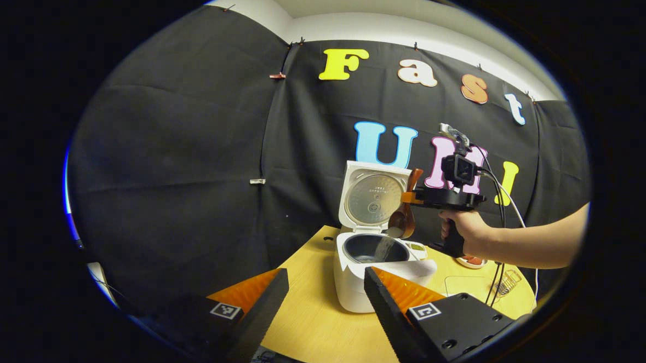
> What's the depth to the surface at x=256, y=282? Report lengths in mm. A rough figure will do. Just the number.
104
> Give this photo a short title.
Handheld gripper beside a rice cooker
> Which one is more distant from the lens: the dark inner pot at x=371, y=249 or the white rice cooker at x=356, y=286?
dark inner pot
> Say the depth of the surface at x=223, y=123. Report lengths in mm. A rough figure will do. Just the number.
675
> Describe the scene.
A white appliance with its lid raised stands on a yellow wooden table, seen through a fisheye lens. A person's arm reaches in from the right holding a black device with a camera and cables. Behind them, colorful letters hang on a black curtain.
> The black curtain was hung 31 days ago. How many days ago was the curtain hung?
The curtain was hung 31 days ago.
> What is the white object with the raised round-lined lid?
A rice cooker
